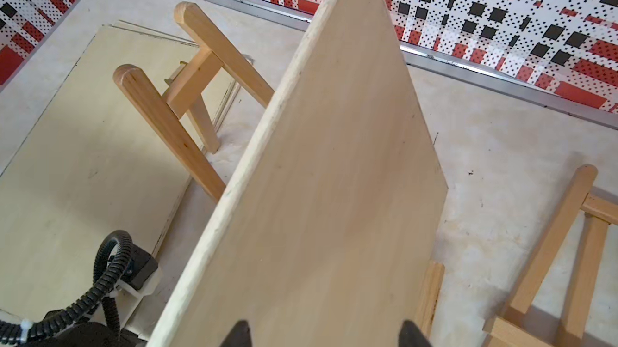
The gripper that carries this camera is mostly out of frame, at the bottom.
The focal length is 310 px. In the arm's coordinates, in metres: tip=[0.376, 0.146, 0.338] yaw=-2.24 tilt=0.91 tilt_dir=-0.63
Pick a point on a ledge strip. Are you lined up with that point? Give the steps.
Ledge strip: at (432, 291)
Going straight down, the gripper lands at: (329, 333)
Error right in the image ≈ 0.113 m
Error up in the image ≈ 0.037 m
Image right, in the arm's axes = (cos(yaw), sin(yaw)) = (cos(-2.24), sin(-2.24)) = (-0.620, -0.784)
Image up, in the arm's axes = (-sin(yaw), cos(yaw)) = (0.784, -0.620)
Move = error right × image right + error up × image up = 0.113 × (-0.620, -0.784) + 0.037 × (0.784, -0.620) = (-0.041, -0.112) m
Target = tip + move = (0.376, 0.146) + (-0.041, -0.112) = (0.335, 0.034) m
Distance to move = √((-0.041)² + (-0.112)²) = 0.119 m
Lined up (within 0.02 m)? 0.119 ≥ 0.02, so no
